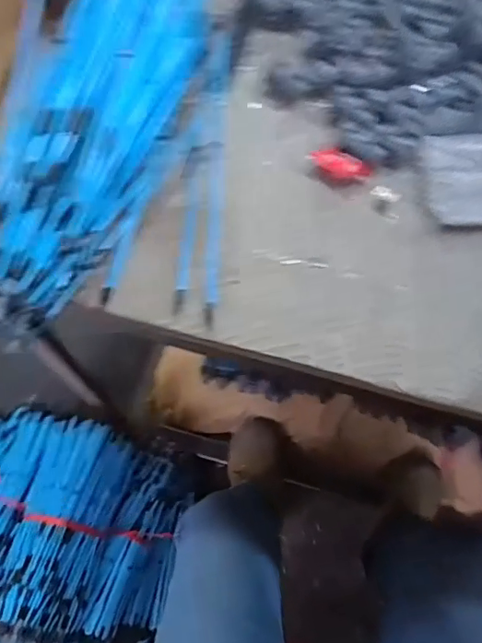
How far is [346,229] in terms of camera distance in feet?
1.348

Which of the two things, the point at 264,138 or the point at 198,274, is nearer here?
the point at 198,274

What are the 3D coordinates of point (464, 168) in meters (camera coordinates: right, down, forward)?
(0.171, -0.116, 0.408)

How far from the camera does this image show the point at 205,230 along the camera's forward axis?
401 mm

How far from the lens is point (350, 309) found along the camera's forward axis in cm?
38.4

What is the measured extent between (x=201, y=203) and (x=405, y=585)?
44.4 centimetres

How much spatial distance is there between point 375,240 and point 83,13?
0.256 meters

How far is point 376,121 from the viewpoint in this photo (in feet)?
1.417

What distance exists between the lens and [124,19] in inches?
15.35

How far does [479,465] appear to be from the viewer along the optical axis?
881 millimetres

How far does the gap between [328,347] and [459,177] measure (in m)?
0.172

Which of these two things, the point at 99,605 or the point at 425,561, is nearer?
the point at 425,561

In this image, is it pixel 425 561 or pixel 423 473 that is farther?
pixel 423 473

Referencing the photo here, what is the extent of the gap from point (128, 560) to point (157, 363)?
0.361m

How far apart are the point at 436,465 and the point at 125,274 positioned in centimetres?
70.4

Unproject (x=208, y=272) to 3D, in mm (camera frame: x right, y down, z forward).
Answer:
(-23, -34, 384)

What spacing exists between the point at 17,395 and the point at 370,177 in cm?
96.5

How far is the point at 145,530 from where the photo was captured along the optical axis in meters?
0.780

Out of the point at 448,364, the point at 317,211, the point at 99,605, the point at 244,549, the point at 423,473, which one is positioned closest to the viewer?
the point at 448,364

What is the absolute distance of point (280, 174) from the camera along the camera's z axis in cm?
42.3

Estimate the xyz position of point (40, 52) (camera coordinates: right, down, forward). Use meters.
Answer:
(-0.131, -0.174, 0.366)

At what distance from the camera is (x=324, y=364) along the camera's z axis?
363 mm

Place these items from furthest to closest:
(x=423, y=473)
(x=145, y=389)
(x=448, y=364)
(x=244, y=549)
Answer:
(x=145, y=389), (x=423, y=473), (x=244, y=549), (x=448, y=364)
